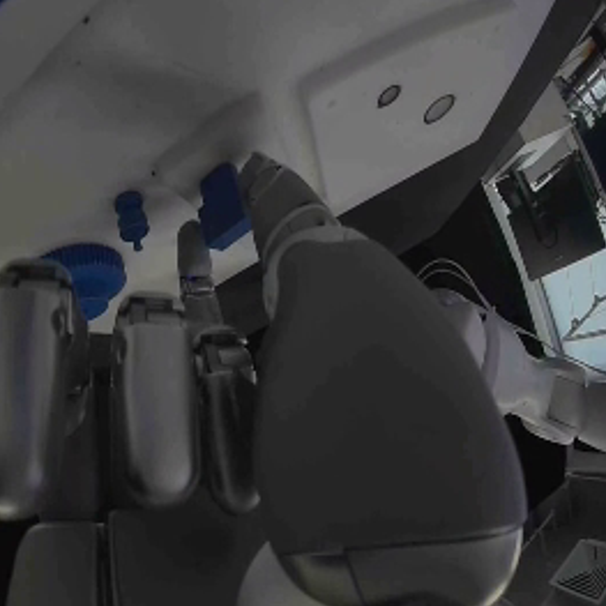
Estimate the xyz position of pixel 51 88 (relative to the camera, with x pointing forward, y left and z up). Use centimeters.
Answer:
(6.2, 7.2, 5.1)

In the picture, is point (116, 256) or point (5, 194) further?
point (116, 256)

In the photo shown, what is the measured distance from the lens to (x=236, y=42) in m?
0.086

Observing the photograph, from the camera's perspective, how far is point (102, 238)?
0.138 m

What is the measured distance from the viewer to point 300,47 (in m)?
0.099

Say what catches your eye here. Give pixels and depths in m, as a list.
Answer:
- small blue peg [217, 190]: 0.125 m

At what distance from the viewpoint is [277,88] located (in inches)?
4.43

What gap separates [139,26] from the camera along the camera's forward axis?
6.4 centimetres

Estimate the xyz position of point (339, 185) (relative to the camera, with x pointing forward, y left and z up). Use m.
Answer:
(0.210, -0.027, 0.065)

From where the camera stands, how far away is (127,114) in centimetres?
8.8

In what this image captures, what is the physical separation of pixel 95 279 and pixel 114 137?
7.6 cm

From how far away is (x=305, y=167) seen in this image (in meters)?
0.170

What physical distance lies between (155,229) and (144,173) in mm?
44

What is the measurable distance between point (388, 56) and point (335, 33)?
0.027m

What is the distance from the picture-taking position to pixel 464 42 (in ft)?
0.391

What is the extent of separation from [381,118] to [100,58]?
134 millimetres

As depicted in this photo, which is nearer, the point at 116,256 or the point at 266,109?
the point at 266,109

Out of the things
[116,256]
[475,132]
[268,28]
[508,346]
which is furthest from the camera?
[508,346]
